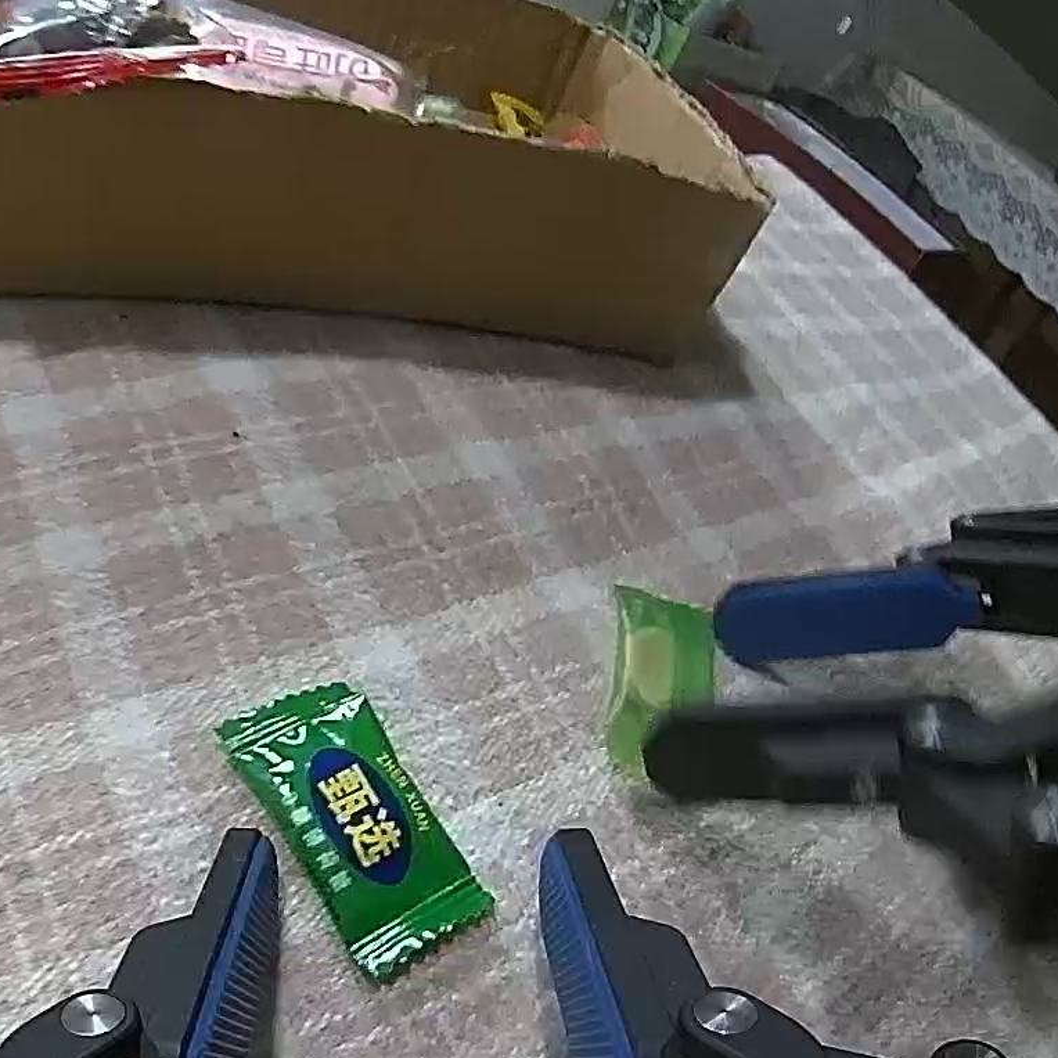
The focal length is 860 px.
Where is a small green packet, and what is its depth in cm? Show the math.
Location: (313, 752)
Edge pixels: (278, 699), (432, 943)
Span in pixels = √((432 - 278)² + (943 - 699)²) = 289 px
Physical span ≈ 4.6 cm
Distance from the camera = focal length · physical span / span in pixels = 860 · 4.6 / 289 = 13.7 cm
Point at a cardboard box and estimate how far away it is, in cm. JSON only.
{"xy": [144, 190], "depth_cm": 16.5}
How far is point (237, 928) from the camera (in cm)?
9.9
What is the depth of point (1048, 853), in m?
0.076
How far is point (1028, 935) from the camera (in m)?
0.162
